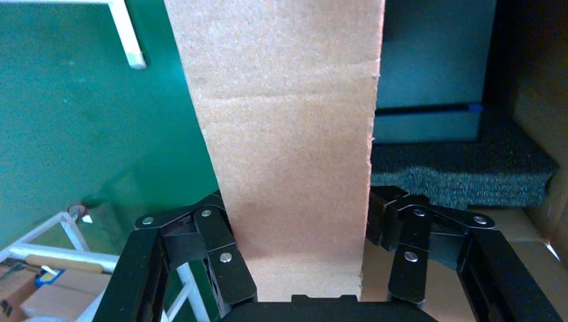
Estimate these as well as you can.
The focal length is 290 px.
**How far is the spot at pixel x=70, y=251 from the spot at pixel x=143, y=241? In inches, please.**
around 53 inches

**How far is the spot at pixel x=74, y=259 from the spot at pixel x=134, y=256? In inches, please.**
around 51 inches

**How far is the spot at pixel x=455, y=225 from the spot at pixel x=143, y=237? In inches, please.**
around 5 inches

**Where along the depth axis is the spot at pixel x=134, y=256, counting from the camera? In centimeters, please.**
around 10 centimeters

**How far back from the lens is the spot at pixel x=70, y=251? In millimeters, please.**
around 1140 millimeters

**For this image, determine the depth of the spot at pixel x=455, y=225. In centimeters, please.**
around 11 centimeters

